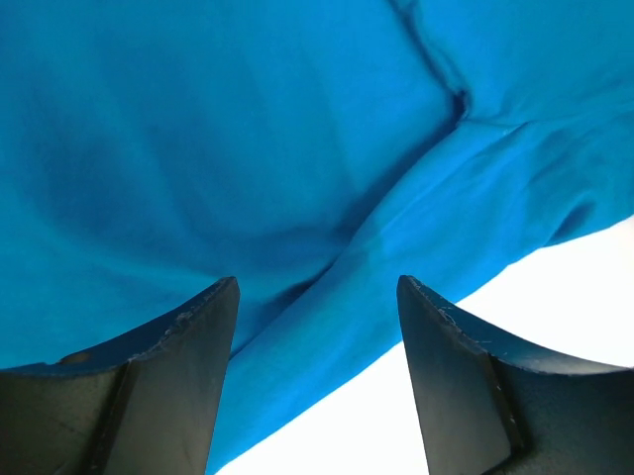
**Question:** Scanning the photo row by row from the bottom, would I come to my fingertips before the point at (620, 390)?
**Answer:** No.

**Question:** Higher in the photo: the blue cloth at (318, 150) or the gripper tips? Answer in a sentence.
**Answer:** In the photo, the blue cloth at (318, 150) appears higher than the gripper tips.

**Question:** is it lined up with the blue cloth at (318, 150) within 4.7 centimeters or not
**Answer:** Yes.

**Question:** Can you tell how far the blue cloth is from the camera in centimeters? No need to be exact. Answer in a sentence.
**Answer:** The blue cloth has a depth from the camera of 16 centimeters.

